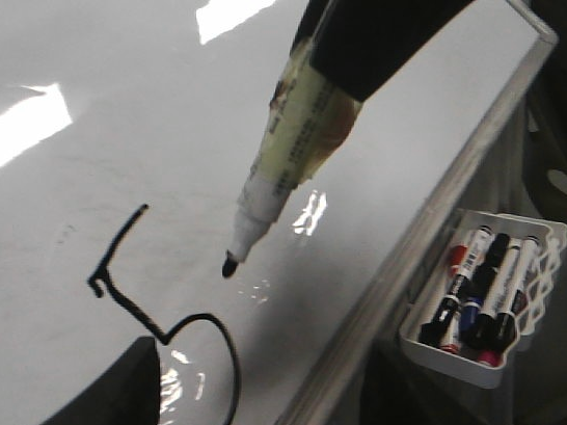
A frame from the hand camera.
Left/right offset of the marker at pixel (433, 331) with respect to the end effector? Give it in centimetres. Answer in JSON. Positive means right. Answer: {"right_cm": 15.2}
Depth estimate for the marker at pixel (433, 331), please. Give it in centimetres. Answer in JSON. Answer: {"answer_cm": 44.4}
